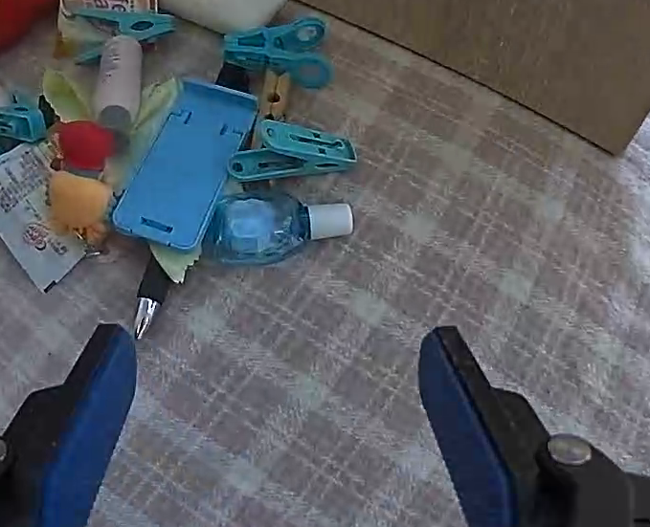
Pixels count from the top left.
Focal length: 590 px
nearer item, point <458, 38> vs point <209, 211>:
point <209, 211>
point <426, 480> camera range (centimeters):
20.3
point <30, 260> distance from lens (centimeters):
22.4
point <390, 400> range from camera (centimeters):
21.4
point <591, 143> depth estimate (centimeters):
25.8
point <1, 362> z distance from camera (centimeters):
21.3
